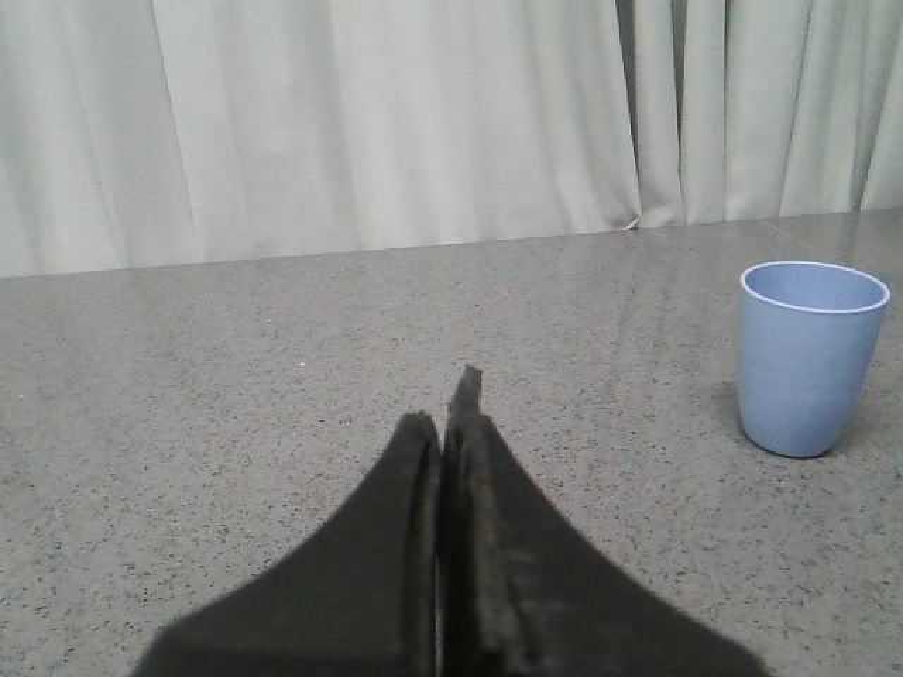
What's the physical length of the blue cup?
A: 12.0 cm
B: 26.0 cm
-> A
What is the depth value of the blue cup?
A: 9.2 cm
B: 38.0 cm
C: 18.7 cm
D: 4.5 cm
-> B
